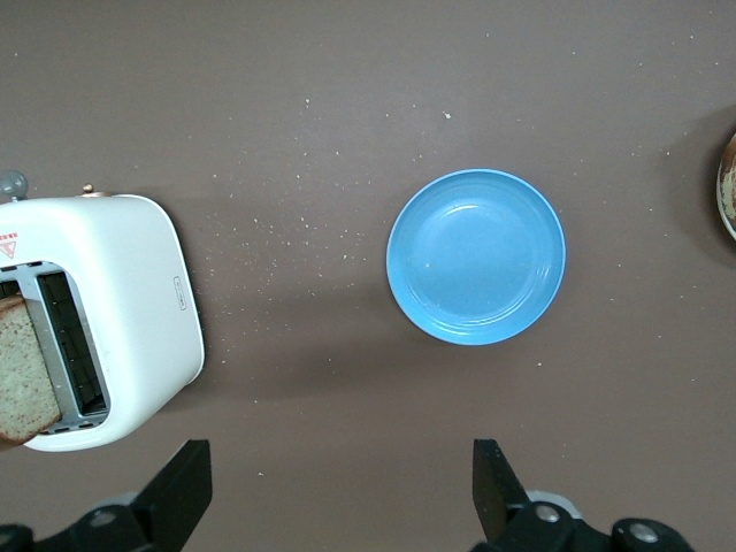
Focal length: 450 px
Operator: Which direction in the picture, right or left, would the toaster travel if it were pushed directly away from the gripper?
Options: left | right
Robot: left
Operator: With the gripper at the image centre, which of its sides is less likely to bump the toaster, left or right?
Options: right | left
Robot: right
